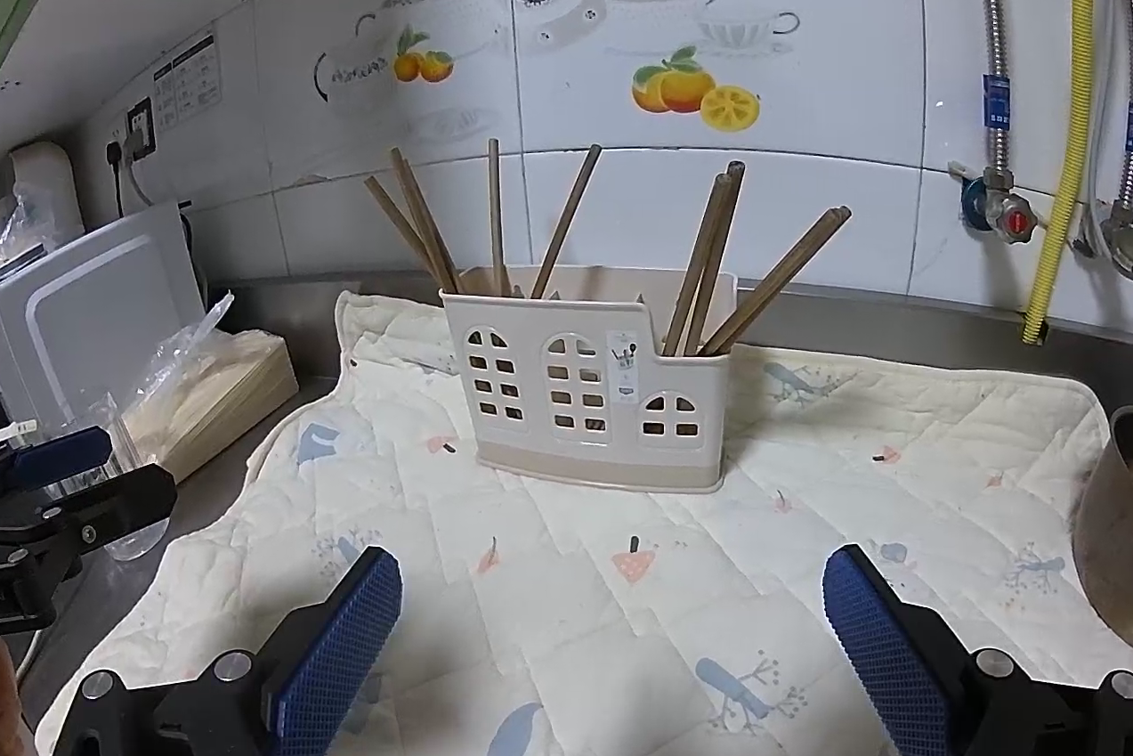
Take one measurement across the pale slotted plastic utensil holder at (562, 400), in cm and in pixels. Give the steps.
True size ≈ 15.4 cm
Opposite edges: (580, 483), (587, 267)
Size in the image = sqrt((587 - 580)^2 + (483 - 267)^2) = 216 px
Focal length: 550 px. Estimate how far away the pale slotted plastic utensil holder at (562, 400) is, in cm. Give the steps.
Distance = focal length * true size / size in the image = 550 * 15.4 / 216 = 39.2 cm
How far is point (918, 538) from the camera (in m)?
0.319
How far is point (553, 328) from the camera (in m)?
0.336
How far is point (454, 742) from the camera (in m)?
0.223
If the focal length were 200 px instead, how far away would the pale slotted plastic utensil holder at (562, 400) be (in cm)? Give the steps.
Distance = focal length * true size / size in the image = 200 * 15.4 / 216 = 14.3 cm
